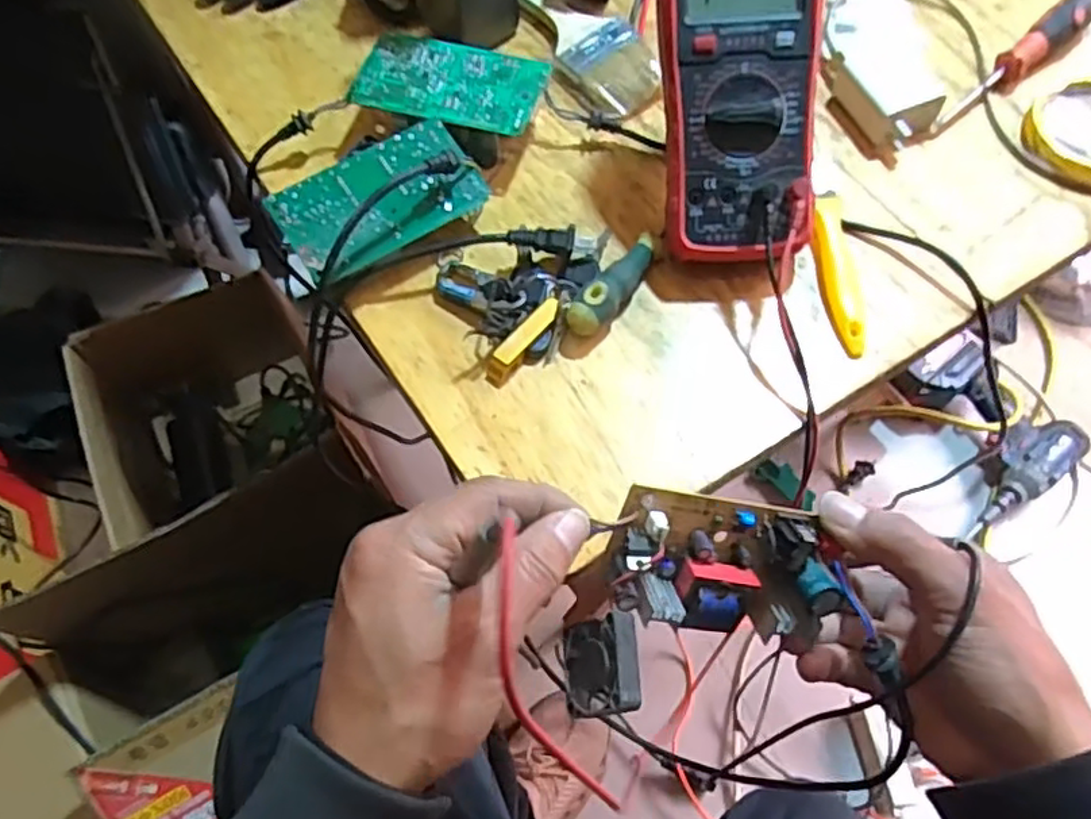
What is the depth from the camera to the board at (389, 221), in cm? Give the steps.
Edge pixels: (283, 243), (463, 153)
Actual size across the line of sight ≈ 12.5 cm
Size in the image = √((463 - 283)² + (243 - 153)²) = 201 px
Focal length ≈ 780 px
Depth = focal length · actual size / size in the image = 780 · 12.5 / 201 = 48.5 cm
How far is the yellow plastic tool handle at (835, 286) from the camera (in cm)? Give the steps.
Edge pixels: (817, 195), (857, 359)
Actual size across the line of sight ≈ 10.4 cm
Size in the image = √((857 - 817)² + (359 - 195)²) = 169 px
Depth = focal length · actual size / size in the image = 780 · 10.4 / 169 = 48.0 cm
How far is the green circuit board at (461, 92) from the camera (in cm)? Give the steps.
Edge pixels: (361, 65), (539, 102)
Actual size across the line of sight ≈ 12.2 cm
Size in the image = √((539 - 361)² + (102 - 65)²) = 182 px
Depth = focal length · actual size / size in the image = 780 · 12.2 / 182 = 52.3 cm
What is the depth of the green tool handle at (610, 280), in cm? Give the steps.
Edge pixels: (568, 331), (653, 249)
Actual size across the line of sight ≈ 7.2 cm
Size in the image = √((653 - 568)² + (331 - 249)²) = 118 px
Depth = focal length · actual size / size in the image = 780 · 7.2 / 118 = 47.6 cm
